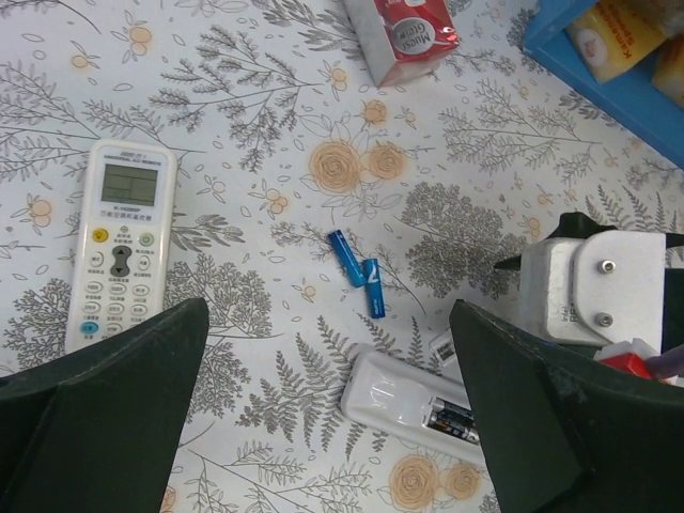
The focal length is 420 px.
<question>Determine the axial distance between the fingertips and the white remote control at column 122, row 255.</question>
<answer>~7.4 cm</answer>
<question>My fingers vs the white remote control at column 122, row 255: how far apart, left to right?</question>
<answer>12.2 cm left</answer>
